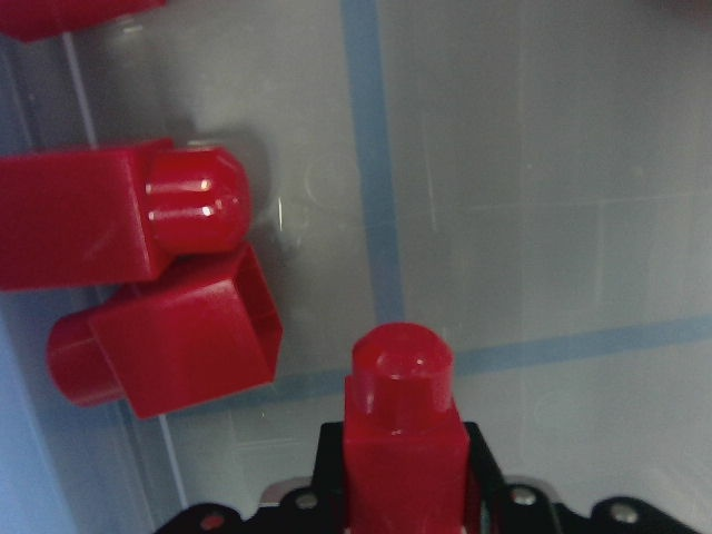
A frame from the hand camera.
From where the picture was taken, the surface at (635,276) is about 17.2cm away.
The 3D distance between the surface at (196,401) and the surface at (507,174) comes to 11.0cm.
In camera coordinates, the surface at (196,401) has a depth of 13.0cm.
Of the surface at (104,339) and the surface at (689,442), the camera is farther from the surface at (689,442).
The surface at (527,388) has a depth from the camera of 18.2cm.
